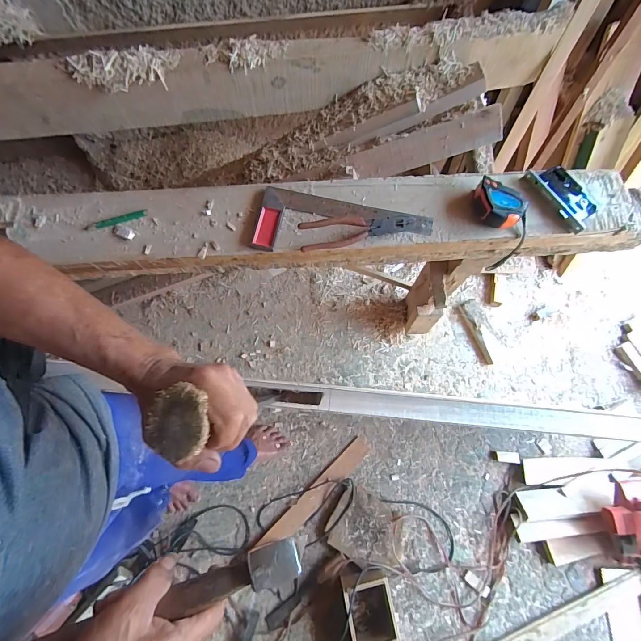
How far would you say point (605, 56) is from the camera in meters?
0.812

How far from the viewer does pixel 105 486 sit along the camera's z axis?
430 millimetres

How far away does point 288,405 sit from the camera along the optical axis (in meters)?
0.492

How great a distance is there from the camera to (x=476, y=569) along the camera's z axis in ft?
3.515

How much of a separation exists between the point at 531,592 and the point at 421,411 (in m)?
1.013

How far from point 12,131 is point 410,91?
34.45 inches

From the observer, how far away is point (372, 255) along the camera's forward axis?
663 mm

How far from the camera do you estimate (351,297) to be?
51.42 inches

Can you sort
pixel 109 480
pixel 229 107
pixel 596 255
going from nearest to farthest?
pixel 109 480
pixel 229 107
pixel 596 255

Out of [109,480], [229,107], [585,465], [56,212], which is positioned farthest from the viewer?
[585,465]

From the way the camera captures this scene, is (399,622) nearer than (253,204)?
No

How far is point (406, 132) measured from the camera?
0.813 meters

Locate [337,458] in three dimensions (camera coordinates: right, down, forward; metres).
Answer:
(0.056, 0.449, 1.162)

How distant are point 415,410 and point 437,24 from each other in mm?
762

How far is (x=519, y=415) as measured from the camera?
497mm

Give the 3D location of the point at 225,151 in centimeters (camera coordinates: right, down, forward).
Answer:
(-32.6, -57.7, 122.1)

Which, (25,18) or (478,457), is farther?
(478,457)

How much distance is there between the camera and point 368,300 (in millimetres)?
1304

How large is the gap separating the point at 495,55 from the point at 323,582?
1.426 meters

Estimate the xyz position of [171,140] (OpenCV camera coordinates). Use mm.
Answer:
(-500, -605, 1200)

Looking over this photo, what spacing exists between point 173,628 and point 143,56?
0.883 m

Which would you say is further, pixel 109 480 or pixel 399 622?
pixel 399 622

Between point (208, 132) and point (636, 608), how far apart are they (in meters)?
1.966
